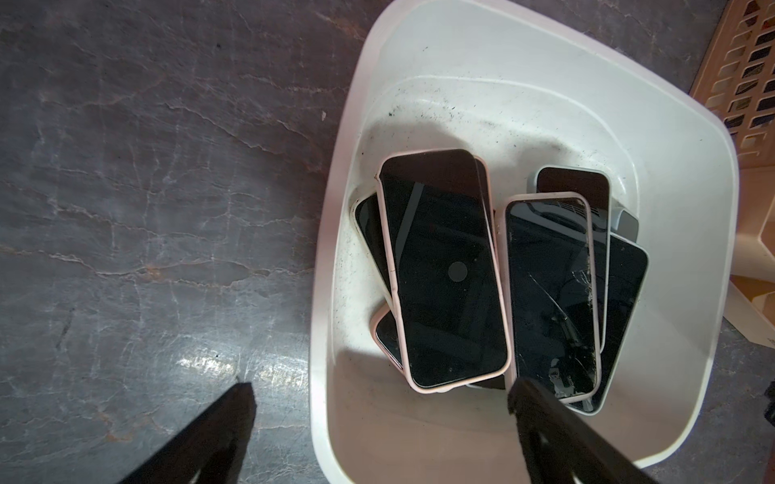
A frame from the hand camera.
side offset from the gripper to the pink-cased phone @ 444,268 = 0.041 m right.
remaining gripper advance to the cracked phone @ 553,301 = 0.105 m.
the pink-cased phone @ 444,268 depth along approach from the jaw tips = 0.094 m.
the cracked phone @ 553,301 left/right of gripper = Right.
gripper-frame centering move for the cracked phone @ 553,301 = 0.131 m right, 0.047 m down.
